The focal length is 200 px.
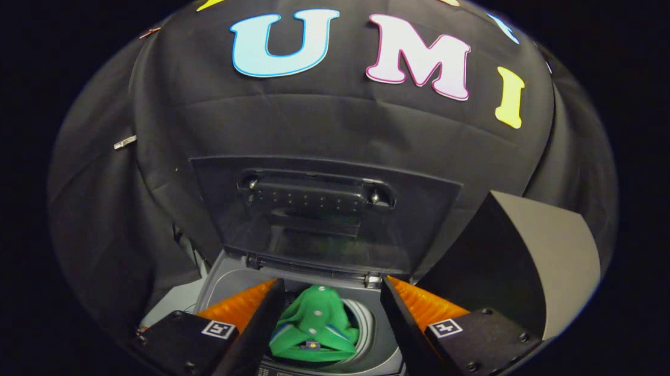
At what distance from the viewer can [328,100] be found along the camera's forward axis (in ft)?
1.660

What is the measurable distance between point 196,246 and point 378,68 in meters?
1.277

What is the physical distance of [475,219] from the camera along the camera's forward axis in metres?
0.216

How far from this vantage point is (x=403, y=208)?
0.764ft

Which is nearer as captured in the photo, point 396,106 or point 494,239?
point 494,239

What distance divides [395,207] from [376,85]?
441 mm

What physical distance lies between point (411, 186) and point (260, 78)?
1.719 ft

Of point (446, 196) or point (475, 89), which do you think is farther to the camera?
point (475, 89)

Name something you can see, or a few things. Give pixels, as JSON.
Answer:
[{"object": "green garment", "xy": [313, 327]}, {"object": "grey angled panel", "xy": [547, 258]}]

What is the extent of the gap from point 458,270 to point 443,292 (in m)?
0.050

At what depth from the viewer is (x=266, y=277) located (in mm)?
283

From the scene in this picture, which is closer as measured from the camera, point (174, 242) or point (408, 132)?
point (408, 132)

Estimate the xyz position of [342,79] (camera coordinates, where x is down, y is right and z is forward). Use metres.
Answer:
(-0.349, 0.020, 0.469)

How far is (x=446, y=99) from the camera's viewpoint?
49.0 centimetres

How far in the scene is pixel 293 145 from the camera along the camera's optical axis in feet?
1.907

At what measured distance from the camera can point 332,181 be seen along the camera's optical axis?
22.4cm

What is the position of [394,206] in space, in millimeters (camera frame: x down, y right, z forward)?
(25, 73, 233)

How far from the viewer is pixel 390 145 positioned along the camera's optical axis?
0.587m
